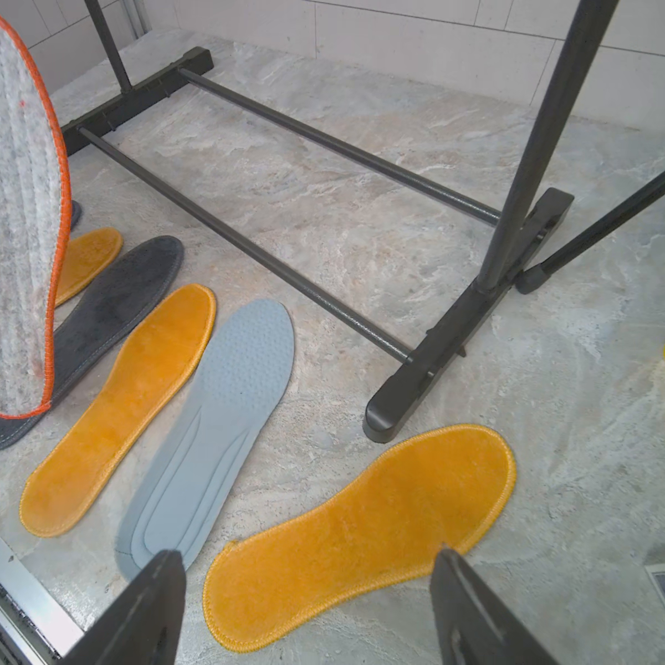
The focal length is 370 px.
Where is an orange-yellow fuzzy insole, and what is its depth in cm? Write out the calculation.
Location: (428, 497)
Endpoints: (209, 628), (510, 451)
Apparent span = √((510 − 209)² + (628 − 451)²) = 349 px
True span ≈ 24.1 cm
Depth = focal length × true span / apparent span = 370 × 24.1 / 349 = 25.6 cm
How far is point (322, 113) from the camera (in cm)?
52.4
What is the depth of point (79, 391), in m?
0.341
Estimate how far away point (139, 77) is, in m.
0.623
